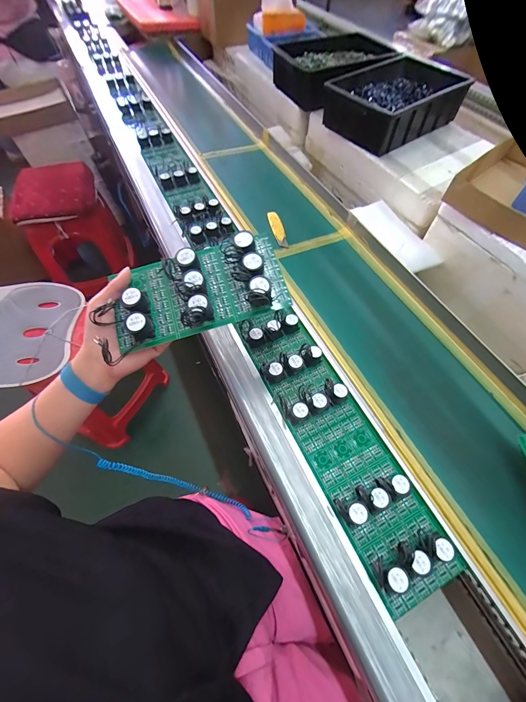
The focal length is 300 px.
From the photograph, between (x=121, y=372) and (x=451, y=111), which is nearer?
(x=121, y=372)

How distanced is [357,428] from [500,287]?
0.368 m

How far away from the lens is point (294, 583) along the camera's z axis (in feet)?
1.411

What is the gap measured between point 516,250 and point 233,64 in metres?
1.090

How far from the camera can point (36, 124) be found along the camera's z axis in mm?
1403

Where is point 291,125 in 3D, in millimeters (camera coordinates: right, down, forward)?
(79, -629, 833)

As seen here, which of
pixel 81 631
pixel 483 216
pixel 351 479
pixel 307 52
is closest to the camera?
pixel 81 631

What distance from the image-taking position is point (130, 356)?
1.120 ft

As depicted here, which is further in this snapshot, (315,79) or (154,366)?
(154,366)

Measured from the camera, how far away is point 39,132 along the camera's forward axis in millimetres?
1439

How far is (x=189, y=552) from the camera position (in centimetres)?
38.9

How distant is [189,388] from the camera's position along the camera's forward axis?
4.317 feet

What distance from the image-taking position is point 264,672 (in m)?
0.358

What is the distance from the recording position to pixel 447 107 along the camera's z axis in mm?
666

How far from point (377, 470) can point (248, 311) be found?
0.870ft

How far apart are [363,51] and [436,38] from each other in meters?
0.728

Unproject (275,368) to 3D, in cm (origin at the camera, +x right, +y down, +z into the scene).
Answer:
(1.8, 2.5, 43.1)

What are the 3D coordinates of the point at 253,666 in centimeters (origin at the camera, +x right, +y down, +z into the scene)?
(-1.1, 36.1, 34.2)

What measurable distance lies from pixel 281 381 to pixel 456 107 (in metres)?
0.769

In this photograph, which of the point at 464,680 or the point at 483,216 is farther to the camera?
the point at 483,216

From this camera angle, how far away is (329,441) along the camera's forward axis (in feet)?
1.338

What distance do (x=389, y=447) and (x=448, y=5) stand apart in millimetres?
1704

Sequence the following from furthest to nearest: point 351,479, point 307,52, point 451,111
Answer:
point 307,52
point 451,111
point 351,479
